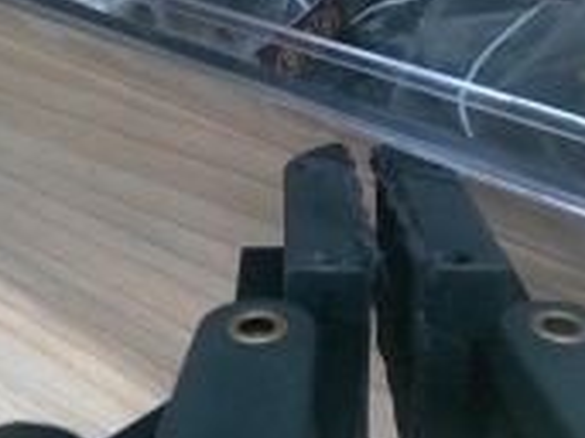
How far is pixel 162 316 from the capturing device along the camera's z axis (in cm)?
17.7

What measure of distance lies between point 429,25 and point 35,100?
15.1cm

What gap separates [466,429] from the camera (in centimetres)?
8.1

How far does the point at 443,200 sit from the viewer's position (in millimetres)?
92

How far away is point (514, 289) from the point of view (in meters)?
0.078

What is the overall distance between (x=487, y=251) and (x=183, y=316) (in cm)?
10.8

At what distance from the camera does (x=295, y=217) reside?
9.1 cm

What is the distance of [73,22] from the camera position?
0.411 feet

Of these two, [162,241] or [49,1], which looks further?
[162,241]

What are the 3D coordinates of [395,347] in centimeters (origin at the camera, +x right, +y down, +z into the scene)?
(1.2, 1.5, 9.1)

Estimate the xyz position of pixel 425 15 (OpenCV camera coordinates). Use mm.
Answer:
(23, -36, 128)

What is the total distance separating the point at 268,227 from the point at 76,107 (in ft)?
0.268

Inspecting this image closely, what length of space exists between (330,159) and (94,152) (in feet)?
0.392

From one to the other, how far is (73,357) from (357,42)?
99 mm

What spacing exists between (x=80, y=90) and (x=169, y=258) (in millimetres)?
77

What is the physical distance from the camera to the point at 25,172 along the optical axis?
0.214 meters

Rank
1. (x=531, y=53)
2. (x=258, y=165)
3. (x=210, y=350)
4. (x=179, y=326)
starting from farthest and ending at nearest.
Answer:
(x=258, y=165) → (x=179, y=326) → (x=531, y=53) → (x=210, y=350)

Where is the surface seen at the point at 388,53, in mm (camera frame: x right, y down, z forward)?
(17, -29, 128)

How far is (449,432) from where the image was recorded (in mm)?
81

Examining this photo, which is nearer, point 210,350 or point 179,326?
point 210,350

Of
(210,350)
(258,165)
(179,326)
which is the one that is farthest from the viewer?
(258,165)

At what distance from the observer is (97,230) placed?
19.6 centimetres

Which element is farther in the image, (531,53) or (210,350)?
(531,53)
